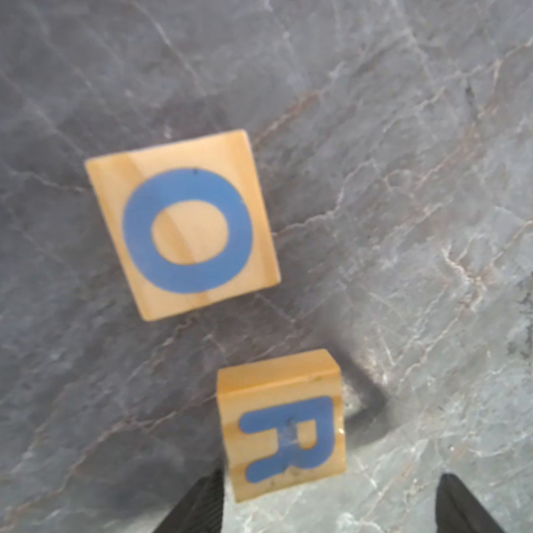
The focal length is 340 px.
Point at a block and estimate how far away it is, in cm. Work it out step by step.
Location: (181, 202)
Opposite edges: (113, 241), (264, 205)
Span in the image = sqrt((264 - 113)^2 + (241 - 205)^2) = 155 px
Physical span: about 3.0 cm
Depth = focal length * physical span / span in the image = 340 * 3.0 / 155 = 6.6 cm
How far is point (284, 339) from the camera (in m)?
0.094
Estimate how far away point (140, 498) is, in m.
0.093
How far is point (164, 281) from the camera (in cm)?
7.0
